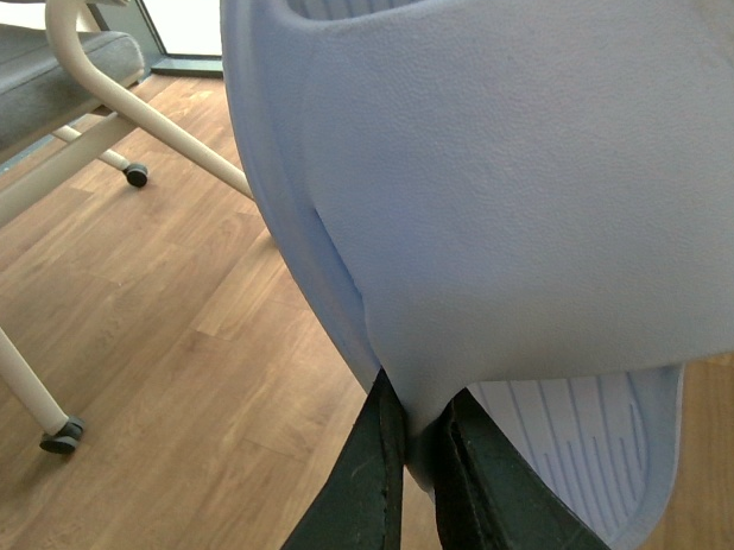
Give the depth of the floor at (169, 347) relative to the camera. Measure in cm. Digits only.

82.3

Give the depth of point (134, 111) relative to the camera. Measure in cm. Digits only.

57.0

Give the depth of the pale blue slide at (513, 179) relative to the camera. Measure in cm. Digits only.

7.0

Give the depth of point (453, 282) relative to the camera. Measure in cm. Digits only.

7.4

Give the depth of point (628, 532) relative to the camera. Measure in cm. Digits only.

13.9

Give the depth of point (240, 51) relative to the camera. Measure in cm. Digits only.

9.0

